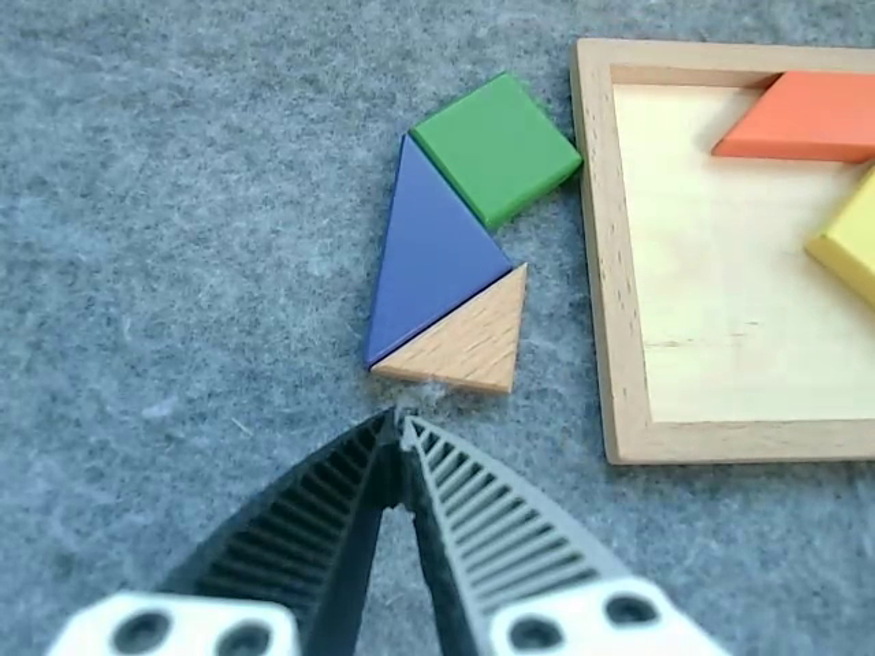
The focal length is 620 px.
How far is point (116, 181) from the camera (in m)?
0.154
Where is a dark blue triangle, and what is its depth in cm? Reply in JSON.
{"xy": [431, 253], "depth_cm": 15.2}
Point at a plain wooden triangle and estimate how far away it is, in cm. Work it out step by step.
Position in the image: (466, 347)
Edge pixels: (448, 316), (500, 393)
Size in the image = √((500 - 448)² + (393 - 316)²) = 93 px
Actual size ≈ 2.2 cm
Depth = focal length · actual size / size in the image = 620 · 2.2 / 93 = 14.7 cm
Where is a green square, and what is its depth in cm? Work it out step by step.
Position in the image: (495, 145)
Edge pixels: (458, 99), (537, 197)
Size in the image = √((537 - 458)² + (197 - 99)²) = 126 px
Actual size ≈ 3.2 cm
Depth = focal length · actual size / size in the image = 620 · 3.2 / 126 = 15.7 cm
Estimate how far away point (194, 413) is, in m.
0.140
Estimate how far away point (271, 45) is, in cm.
16.9
